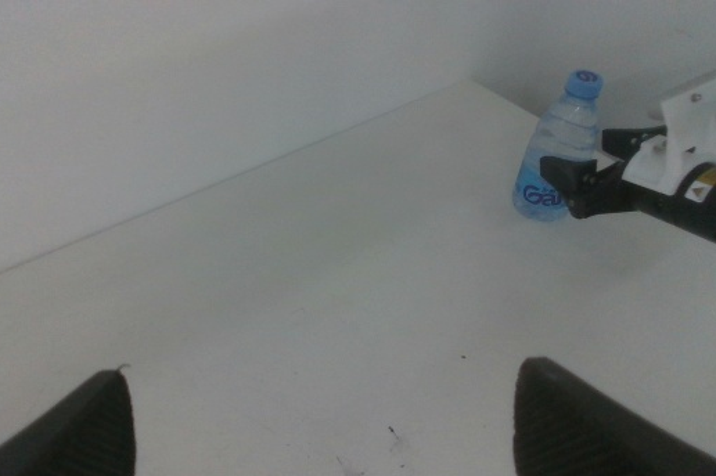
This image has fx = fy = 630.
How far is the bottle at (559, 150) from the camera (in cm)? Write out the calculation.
Actual span ≈ 16.5 cm
Edges: (530, 218), (594, 73)
Apparent span = √((594 - 530)² + (218 - 73)²) = 158 px
Depth = focal length · actual span / apparent span = 630 · 16.5 / 158 = 65.8 cm
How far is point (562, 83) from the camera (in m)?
0.957
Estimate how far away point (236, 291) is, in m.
0.633
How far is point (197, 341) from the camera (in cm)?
58.6
